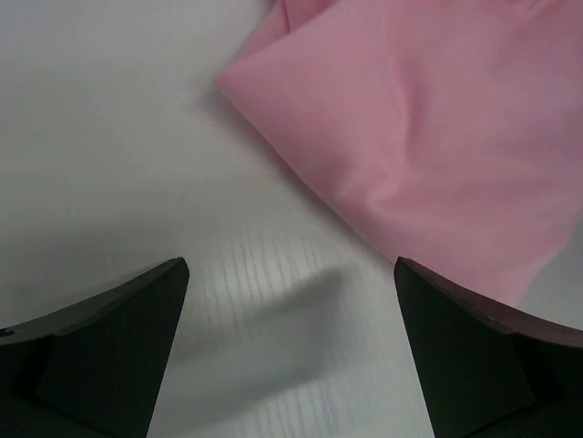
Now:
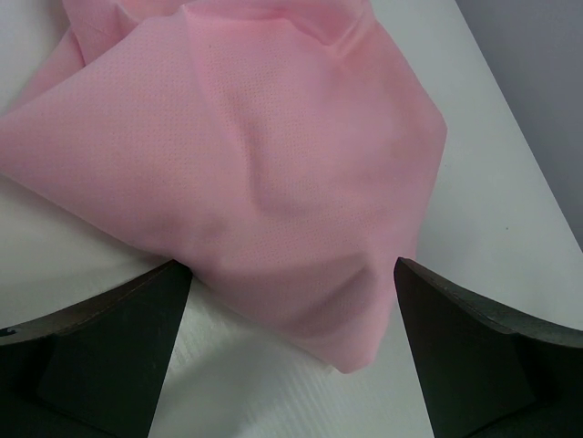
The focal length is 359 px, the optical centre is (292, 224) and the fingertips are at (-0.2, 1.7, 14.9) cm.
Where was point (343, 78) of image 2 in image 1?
[527, 39]
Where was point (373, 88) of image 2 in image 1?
[560, 52]
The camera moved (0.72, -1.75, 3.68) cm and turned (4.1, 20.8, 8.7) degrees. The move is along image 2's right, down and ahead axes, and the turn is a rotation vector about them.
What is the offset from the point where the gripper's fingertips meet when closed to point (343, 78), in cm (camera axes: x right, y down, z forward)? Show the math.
In image 1: (527, 39)
Lens distortion: small
With the camera's turn undone = (527, 39) rotated by (-4.1, -20.8, -8.7) degrees = (344, 73)
Shift in y = 73 - 78 = -5 px, too small to triangulate
Estimated depth ~ 17.5 cm
Right of the camera = (x - centre x) * depth / focal length = (343 - 292) * 17.5 / 359 = 2.5 cm
Down from the camera = (y - centre y) * depth / focal length = (78 - 224) * 17.5 / 359 = -7.1 cm
From the fingertips = (right, down, depth) - fingertips = (2.5, -7.1, 17.5) - (-0.2, 1.7, 14.9) = (2.7, -8.8, 2.6) cm
Between the fingers? no
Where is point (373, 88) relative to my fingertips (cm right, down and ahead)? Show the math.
In image 1: (560, 52)
Lens distortion: small
With the camera's turn undone = (560, 52) rotated by (-4.1, -20.8, -8.7) degrees = (370, 84)
Shift in y = 84 - 88 = -4 px, too small to triangulate
Estimated depth ~ 18.5 cm
Right of the camera = (x - centre x) * depth / focal length = (373 - 292) * 18.5 / 359 = 4.2 cm
Down from the camera = (y - centre y) * depth / focal length = (88 - 224) * 18.5 / 359 = -7.0 cm
From the fingertips = (right, down, depth) - fingertips = (4.2, -7.0, 18.5) - (-0.2, 1.7, 14.9) = (4.4, -8.7, 3.6) cm
Between the fingers? no
